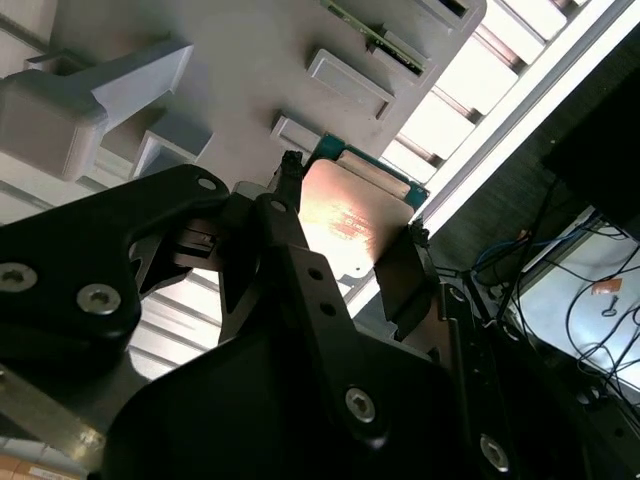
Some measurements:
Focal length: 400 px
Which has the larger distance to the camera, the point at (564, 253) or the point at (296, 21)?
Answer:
point at (564, 253)
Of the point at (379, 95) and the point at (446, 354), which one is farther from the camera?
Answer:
point at (379, 95)
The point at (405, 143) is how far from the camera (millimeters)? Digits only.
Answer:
286
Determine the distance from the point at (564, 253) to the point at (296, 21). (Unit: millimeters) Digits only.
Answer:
1240
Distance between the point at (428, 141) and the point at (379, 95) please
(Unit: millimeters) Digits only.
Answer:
58
